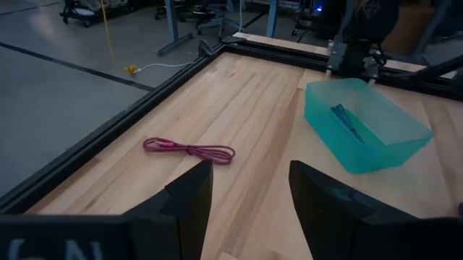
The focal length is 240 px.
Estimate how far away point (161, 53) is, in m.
2.85
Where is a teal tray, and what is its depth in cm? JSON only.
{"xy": [394, 134], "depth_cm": 40.3}
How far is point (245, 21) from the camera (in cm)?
364.9
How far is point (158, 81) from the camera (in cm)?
233.2
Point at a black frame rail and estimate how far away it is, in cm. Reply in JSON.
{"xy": [40, 183], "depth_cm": 31.7}
